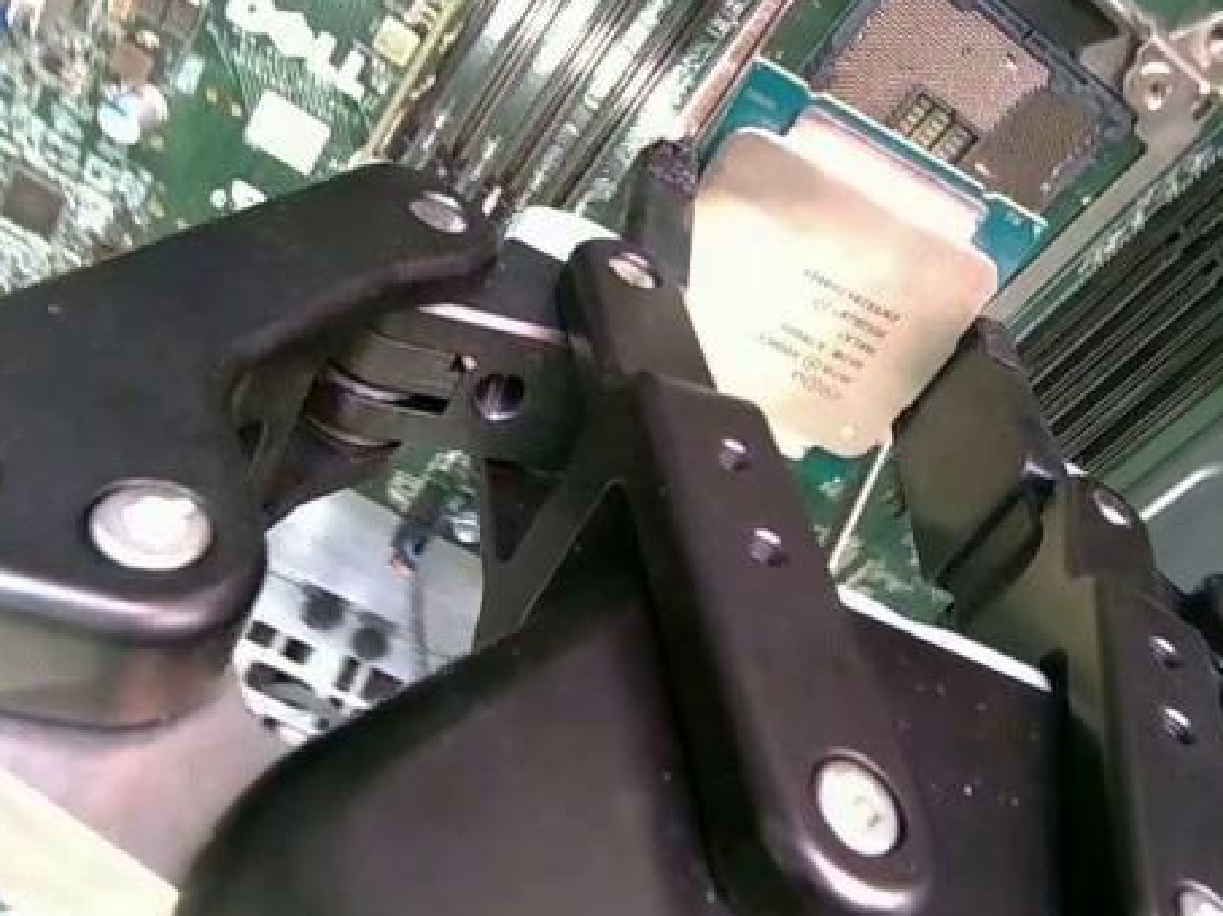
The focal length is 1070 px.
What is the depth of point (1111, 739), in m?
0.083
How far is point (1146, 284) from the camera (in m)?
0.205
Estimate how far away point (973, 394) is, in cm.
14.7
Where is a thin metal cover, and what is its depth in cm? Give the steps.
Position in the image: (841, 281)
Edge pixels: (696, 221), (945, 361)
Size in pixels = sqrt((945 - 696)**2 + (361 - 221)**2) = 286 px
Physical size ~ 4.1 cm
Distance = focal length * physical size / size in pixels = 1070 * 4.1 / 286 = 15.3 cm
